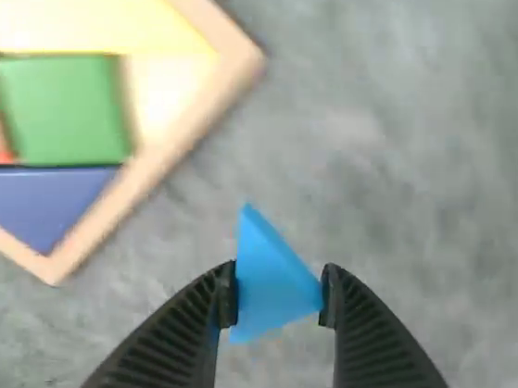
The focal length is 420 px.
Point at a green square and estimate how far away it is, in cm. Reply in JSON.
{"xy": [60, 102], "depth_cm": 14.3}
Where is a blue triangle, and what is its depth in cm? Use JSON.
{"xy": [35, 204], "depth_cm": 15.6}
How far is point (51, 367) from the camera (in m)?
0.19
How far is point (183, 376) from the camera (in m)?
0.08
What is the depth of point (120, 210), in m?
0.17
